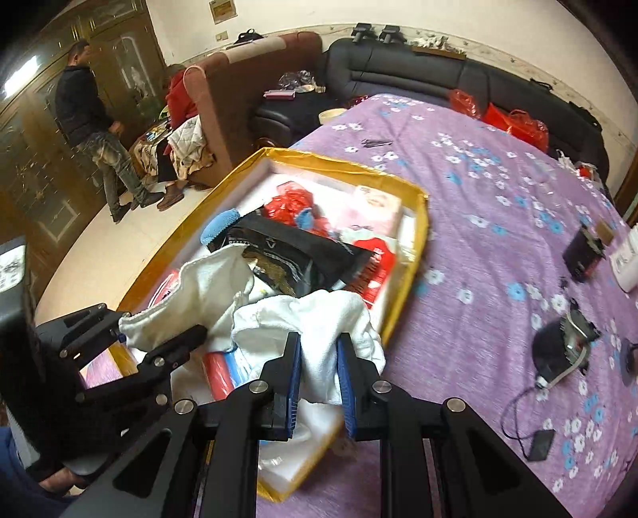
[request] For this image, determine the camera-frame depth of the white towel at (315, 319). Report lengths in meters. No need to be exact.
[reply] around 0.12 m
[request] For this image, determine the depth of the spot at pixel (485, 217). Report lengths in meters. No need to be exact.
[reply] around 0.26 m
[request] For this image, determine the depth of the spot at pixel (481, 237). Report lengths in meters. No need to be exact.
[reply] around 0.25 m
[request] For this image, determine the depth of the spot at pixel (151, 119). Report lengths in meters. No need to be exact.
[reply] around 2.00 m
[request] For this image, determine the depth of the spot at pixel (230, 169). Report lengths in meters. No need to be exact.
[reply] around 1.29 m
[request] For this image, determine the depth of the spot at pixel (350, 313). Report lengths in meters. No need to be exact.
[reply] around 0.12 m
